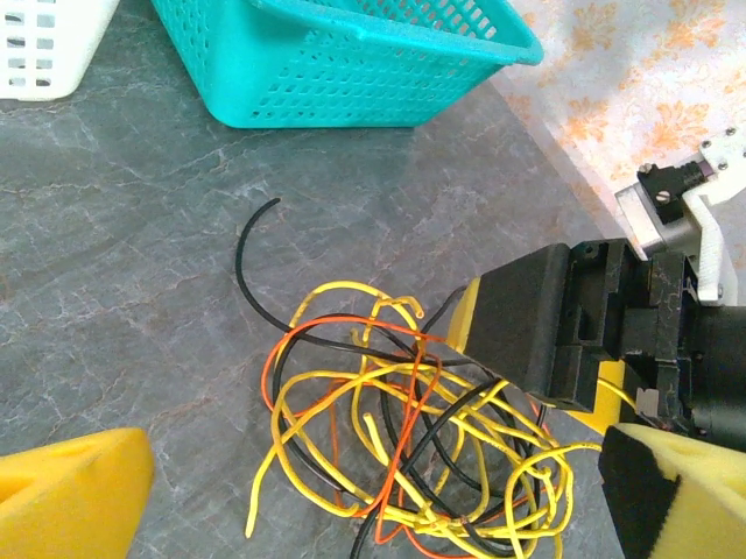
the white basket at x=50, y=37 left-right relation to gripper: left
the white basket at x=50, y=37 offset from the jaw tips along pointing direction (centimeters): 15.0
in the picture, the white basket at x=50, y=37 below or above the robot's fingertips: above
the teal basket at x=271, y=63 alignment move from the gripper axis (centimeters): 5.2 left, 7.0 up
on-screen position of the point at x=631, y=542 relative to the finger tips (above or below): below
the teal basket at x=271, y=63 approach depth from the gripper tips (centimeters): 18.3
